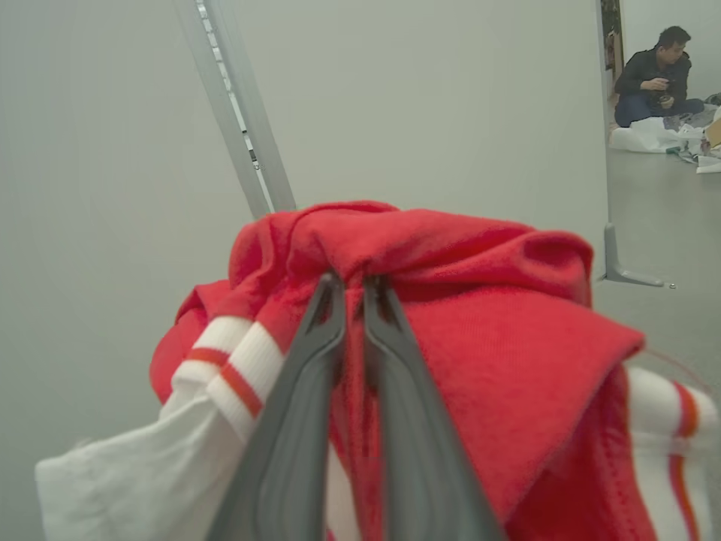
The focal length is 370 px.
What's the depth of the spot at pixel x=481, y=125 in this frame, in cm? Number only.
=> 76.9
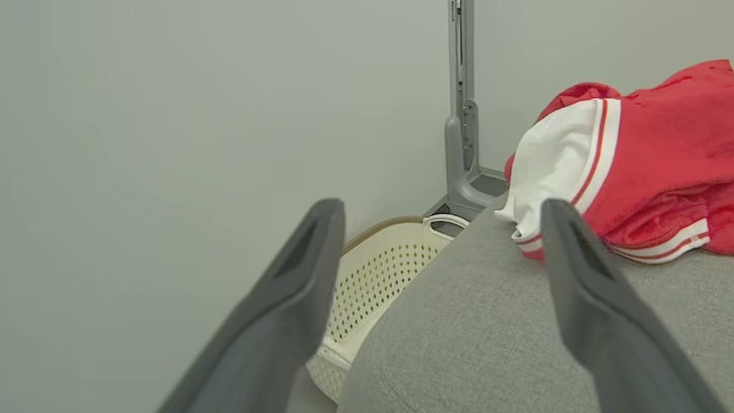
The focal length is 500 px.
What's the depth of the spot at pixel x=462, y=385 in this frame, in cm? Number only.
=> 30.1
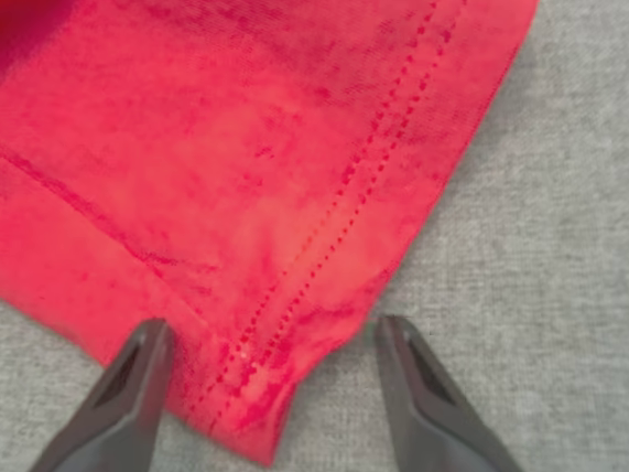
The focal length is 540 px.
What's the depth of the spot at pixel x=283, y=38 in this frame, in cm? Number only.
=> 11.4
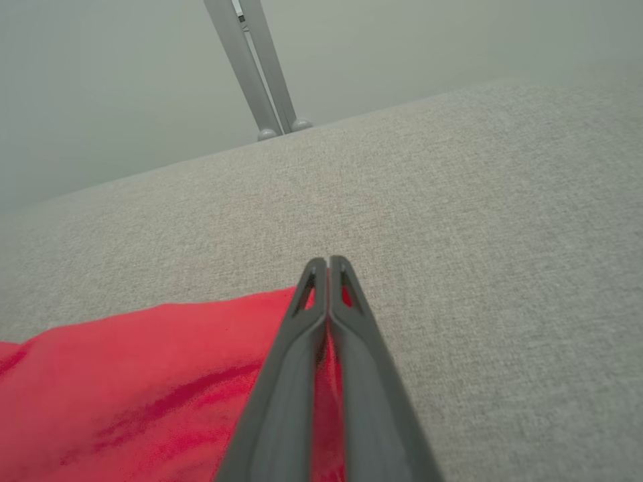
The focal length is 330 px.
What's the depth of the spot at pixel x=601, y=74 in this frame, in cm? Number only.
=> 26.2
